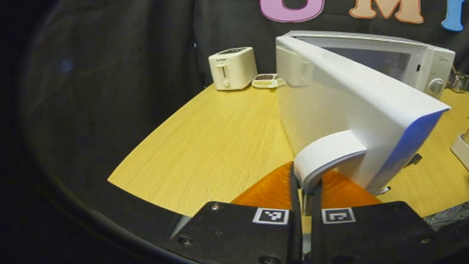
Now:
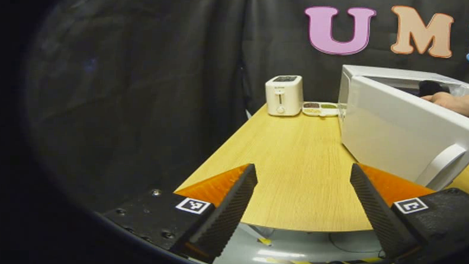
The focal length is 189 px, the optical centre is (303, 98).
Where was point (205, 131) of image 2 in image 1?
[159, 113]
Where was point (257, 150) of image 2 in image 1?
[190, 128]
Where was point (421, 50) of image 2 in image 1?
[386, 14]
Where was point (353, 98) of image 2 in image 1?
[281, 65]
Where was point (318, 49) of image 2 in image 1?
[269, 18]
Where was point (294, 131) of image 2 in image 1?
[237, 106]
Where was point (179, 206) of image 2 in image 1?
on the gripper
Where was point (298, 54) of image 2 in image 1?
[250, 25]
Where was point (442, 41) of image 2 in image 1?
[410, 6]
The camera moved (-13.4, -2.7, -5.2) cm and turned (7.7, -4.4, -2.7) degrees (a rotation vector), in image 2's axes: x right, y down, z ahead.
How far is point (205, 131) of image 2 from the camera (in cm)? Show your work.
Match in image 1: (159, 113)
Lens distortion: too large to triangulate
Depth by eye ≈ 66.6 cm
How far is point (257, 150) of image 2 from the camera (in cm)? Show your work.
Match in image 1: (190, 128)
Lens distortion: too large to triangulate
Depth by eye ≈ 48.0 cm
